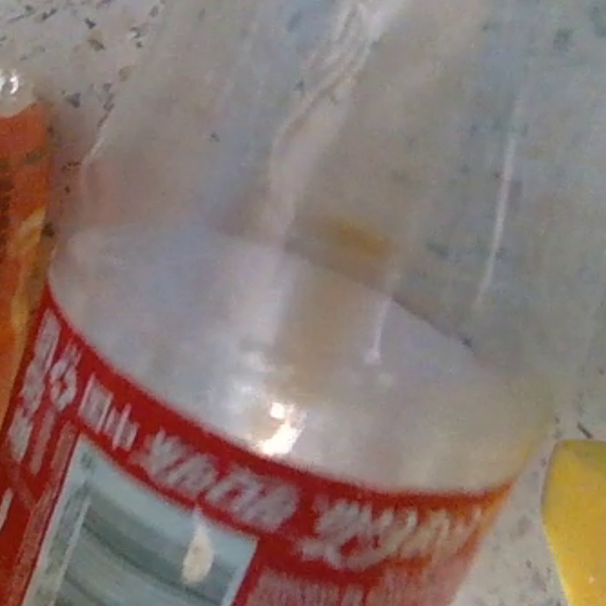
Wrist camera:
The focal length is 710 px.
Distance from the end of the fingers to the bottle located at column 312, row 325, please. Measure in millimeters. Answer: 33
